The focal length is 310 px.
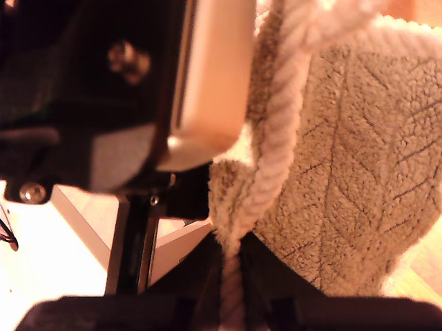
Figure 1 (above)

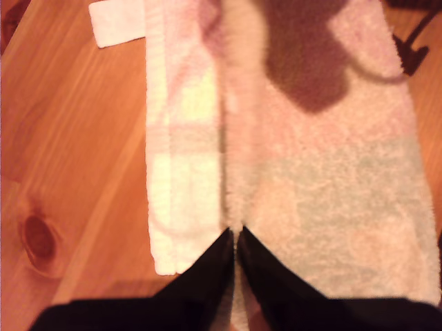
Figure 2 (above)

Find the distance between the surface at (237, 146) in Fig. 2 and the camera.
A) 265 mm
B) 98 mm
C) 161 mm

C

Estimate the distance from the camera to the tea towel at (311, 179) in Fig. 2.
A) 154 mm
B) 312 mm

A

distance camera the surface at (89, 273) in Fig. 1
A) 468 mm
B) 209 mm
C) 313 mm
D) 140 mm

C

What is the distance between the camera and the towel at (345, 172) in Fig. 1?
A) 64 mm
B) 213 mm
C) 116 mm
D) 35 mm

C

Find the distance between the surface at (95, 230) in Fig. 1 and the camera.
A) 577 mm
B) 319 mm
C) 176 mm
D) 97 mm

B

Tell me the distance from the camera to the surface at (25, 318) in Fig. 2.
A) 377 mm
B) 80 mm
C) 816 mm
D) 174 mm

D

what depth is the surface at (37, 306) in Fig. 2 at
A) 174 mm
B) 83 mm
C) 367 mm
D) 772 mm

A

